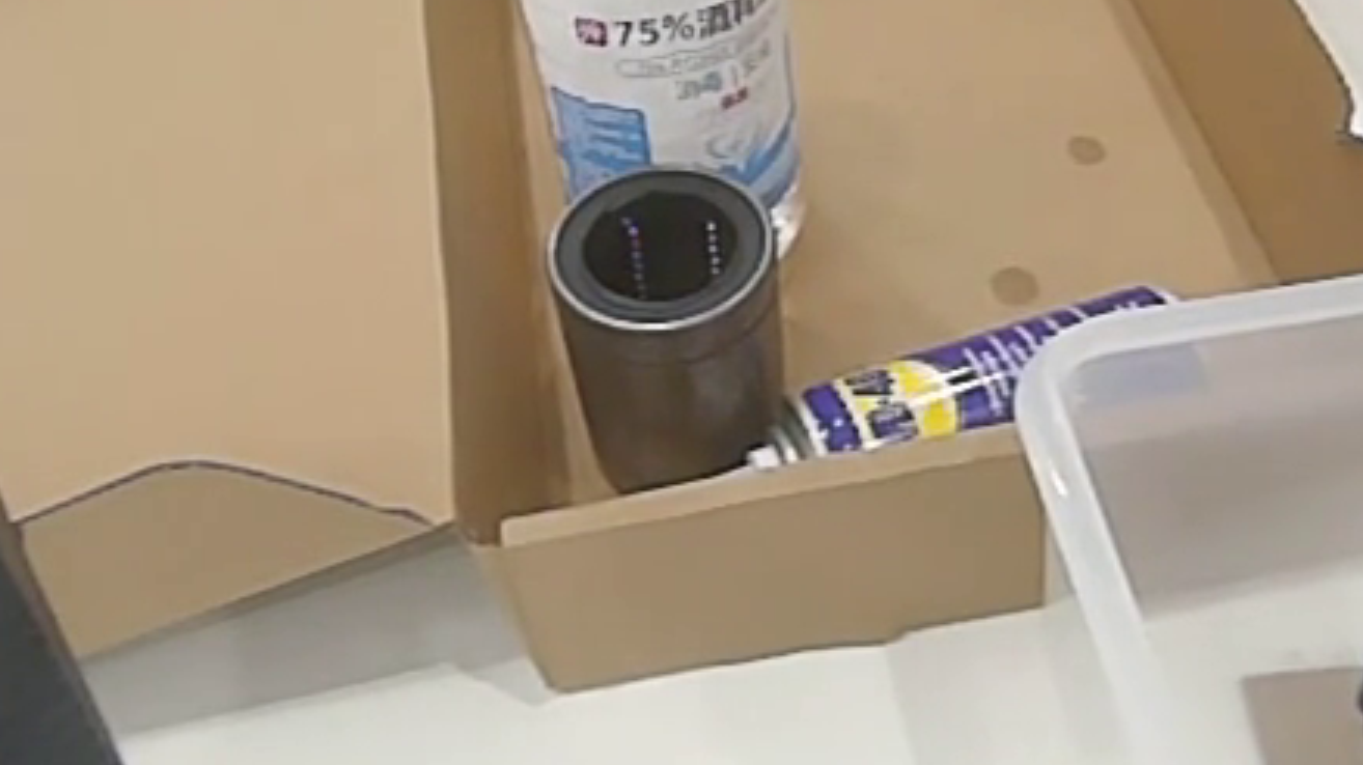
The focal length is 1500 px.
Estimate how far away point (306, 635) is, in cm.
35.8
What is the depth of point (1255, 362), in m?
0.275
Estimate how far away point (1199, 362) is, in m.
0.273
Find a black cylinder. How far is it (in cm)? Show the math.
Location: (667, 321)
Endpoints: (564, 346), (778, 303)
Size in pixels = sqrt((778 - 564)^2 + (346 - 303)^2) = 218 px
Actual size ≈ 4.7 cm
Depth = focal length * actual size / size in pixels = 1500 * 4.7 / 218 = 32.3 cm
